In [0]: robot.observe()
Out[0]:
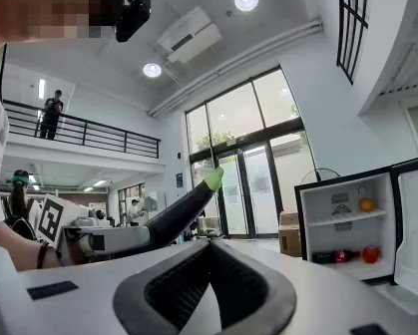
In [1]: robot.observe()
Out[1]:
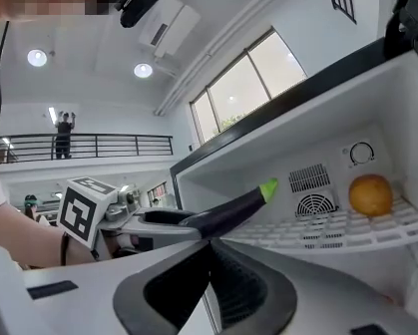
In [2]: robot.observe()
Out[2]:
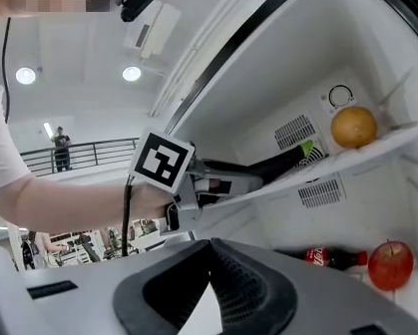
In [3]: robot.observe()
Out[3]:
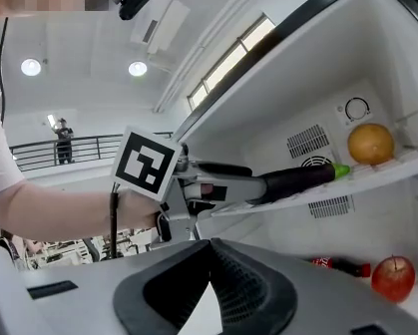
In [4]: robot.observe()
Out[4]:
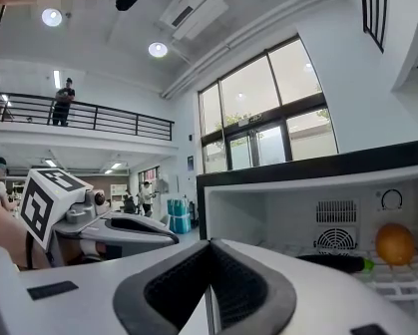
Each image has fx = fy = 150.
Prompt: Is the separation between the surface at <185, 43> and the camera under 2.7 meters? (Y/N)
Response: N.

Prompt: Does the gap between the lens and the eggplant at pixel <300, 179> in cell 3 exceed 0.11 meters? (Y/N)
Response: Y.

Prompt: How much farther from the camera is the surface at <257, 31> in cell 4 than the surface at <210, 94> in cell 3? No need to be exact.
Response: 2.5 meters.

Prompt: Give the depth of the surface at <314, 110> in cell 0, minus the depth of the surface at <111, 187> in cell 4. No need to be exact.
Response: -2.9 meters.

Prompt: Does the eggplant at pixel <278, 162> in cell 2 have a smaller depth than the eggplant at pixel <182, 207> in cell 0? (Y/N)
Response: N.

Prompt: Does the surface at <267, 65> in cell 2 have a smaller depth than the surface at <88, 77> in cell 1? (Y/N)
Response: Y.

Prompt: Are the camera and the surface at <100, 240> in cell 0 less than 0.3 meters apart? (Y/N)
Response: Y.

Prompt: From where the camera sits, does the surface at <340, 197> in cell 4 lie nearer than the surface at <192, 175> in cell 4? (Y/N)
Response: Y.

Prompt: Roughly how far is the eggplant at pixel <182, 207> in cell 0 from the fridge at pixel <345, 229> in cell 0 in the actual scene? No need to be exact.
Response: 0.9 meters.

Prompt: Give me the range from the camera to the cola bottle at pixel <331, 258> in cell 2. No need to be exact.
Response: 0.2 meters.

